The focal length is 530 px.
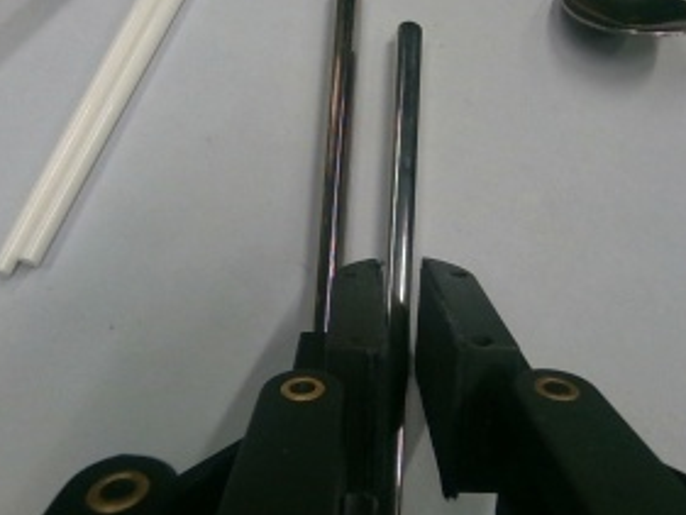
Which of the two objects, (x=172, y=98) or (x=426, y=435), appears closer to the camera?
(x=426, y=435)

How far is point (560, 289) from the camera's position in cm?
12.1

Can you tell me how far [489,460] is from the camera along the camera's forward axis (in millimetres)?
73

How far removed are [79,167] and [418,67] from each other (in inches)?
3.56

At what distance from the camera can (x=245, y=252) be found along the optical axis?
0.391 ft

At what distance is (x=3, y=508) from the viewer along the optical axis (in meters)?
0.093

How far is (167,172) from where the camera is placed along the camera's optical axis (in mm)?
128

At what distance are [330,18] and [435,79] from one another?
0.036 m

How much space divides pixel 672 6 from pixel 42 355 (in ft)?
0.603

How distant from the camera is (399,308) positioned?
3.87 inches

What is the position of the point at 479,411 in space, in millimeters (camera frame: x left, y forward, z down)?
(-19, 73, 21)

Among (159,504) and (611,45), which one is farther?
(611,45)

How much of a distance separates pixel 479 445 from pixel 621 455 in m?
0.021

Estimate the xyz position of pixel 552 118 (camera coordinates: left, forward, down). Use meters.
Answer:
(-0.057, 0.145, -0.038)

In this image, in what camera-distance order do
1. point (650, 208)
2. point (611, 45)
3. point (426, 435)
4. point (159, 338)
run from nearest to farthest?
1. point (426, 435)
2. point (159, 338)
3. point (650, 208)
4. point (611, 45)

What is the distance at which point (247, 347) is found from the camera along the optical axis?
0.359 feet

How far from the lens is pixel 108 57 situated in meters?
0.139

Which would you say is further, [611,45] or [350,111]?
[611,45]

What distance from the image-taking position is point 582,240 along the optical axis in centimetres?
12.7

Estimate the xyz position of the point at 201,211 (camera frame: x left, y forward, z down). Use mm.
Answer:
(33, 123, -11)

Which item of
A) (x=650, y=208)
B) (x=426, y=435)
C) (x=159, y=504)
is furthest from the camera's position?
(x=650, y=208)

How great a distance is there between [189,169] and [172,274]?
0.028 m

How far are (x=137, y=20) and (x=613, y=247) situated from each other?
13.9cm
